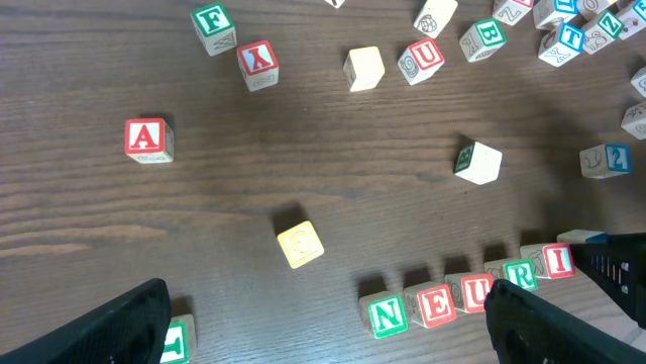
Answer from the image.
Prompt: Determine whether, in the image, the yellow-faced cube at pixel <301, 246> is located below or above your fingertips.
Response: Above.

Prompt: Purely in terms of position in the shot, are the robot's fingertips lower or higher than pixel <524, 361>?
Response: Higher.

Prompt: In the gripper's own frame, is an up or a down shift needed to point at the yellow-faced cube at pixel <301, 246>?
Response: Down.

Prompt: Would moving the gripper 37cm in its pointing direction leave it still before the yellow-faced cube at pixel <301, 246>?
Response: No.

